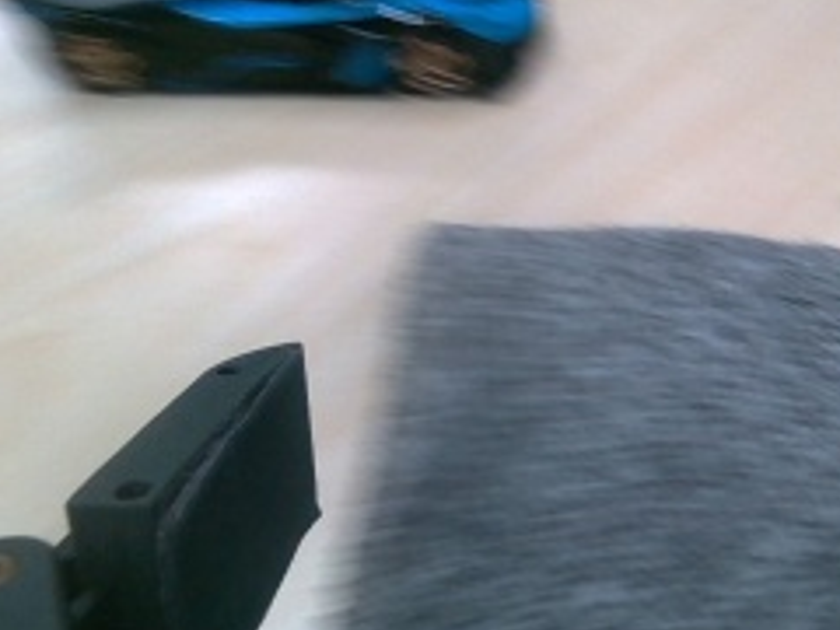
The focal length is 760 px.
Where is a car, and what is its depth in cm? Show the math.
Position in the image: (281, 8)
Endpoints: (19, 8), (537, 8)
Size in pixels = 537 - 19 = 518 px
Physical size ~ 14.2 cm
Depth = focal length * physical size / size in pixels = 760 * 14.2 / 518 = 20.8 cm
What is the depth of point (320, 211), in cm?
19.8
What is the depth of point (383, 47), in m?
0.215
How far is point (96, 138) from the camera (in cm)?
21.0
